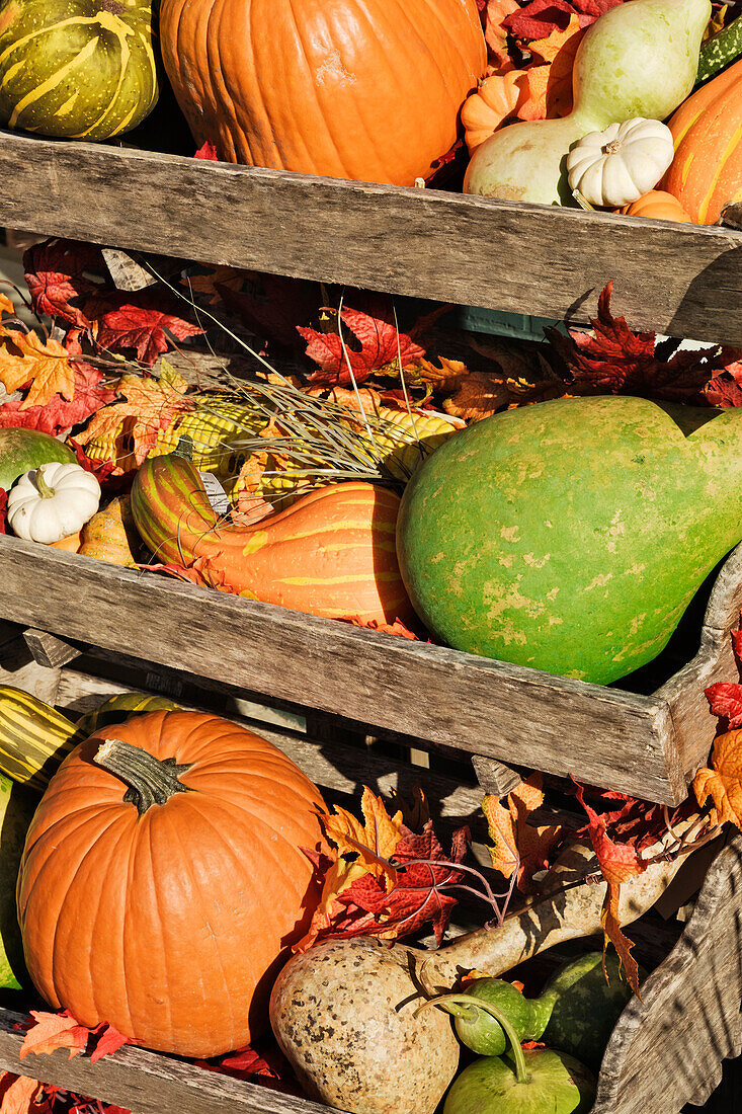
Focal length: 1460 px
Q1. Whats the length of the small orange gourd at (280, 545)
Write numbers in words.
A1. Twenty-one centimetres.

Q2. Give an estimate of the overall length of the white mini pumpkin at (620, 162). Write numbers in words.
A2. Eight centimetres.

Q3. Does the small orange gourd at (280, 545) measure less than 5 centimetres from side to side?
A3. No.

